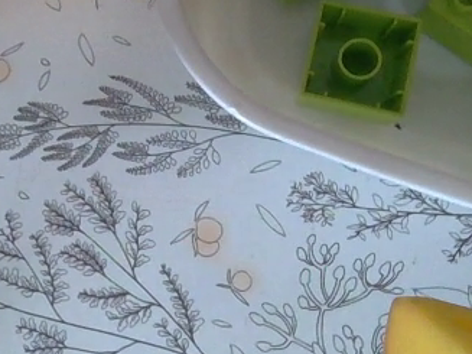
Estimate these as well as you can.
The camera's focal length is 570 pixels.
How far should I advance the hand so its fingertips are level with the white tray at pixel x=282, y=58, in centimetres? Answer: 12.0 cm.
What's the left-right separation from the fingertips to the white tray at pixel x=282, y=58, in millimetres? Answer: 40 mm to the right.
